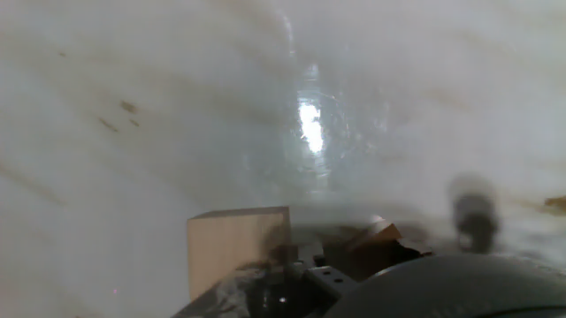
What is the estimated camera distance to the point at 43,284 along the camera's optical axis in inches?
10.93

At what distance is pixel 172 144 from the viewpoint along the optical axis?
10.94 inches

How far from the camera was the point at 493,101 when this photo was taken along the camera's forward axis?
0.890 feet

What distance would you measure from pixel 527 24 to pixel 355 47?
117 millimetres

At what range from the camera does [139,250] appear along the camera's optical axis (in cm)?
27.6

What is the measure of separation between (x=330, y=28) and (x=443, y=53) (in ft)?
0.258

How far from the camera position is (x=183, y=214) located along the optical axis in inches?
10.87

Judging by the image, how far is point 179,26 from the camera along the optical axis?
28.1 cm

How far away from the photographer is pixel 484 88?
27.2 centimetres

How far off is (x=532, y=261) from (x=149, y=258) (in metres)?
0.257

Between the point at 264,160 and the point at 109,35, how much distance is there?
0.140 meters

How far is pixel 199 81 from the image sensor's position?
0.279m

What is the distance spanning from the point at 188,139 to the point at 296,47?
9.8 cm

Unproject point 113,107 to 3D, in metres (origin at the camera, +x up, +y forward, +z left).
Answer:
(0.038, 0.280, 0.122)

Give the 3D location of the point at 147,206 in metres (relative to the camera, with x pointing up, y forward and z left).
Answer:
(-0.031, 0.277, 0.098)

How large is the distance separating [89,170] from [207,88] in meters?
0.099

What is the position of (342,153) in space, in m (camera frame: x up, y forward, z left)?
(0.006, 0.274, -0.037)

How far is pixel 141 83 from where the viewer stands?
11.04 inches
